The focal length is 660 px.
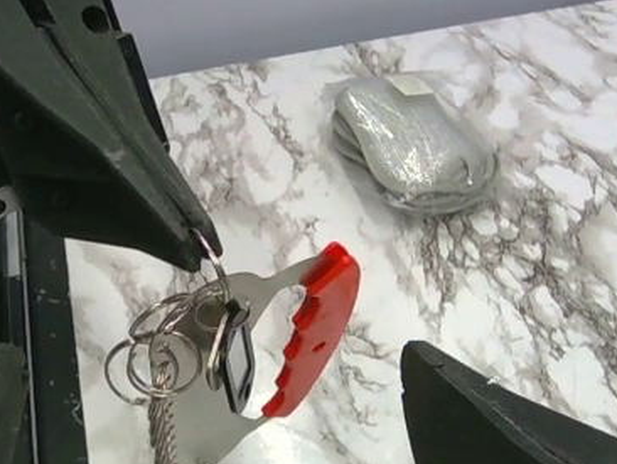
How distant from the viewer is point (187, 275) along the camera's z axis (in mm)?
544

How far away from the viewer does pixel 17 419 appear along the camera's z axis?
5.37 inches

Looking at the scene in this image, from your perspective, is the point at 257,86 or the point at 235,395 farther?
the point at 257,86

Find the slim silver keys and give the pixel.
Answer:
(177, 454)

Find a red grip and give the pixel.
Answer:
(309,323)

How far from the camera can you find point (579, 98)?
2.363 feet

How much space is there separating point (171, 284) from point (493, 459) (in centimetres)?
46.2

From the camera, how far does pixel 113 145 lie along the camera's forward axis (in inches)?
7.30

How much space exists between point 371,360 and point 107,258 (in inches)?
9.33

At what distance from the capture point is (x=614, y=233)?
59.7 centimetres

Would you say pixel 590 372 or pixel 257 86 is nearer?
pixel 590 372

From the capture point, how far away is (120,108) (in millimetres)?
192

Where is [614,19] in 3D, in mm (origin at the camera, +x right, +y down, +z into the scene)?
(353, -246, 823)

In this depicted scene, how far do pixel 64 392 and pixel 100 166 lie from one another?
0.334 meters

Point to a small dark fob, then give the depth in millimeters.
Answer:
(235,355), 195 millimeters

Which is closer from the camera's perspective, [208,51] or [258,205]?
[258,205]

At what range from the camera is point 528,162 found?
65.2cm

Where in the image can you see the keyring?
[150, 355]

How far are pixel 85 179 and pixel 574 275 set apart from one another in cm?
46.2

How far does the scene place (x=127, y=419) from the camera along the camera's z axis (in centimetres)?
45.6

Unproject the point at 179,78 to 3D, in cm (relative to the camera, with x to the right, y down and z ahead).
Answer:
(-14.2, -16.7, 72.4)
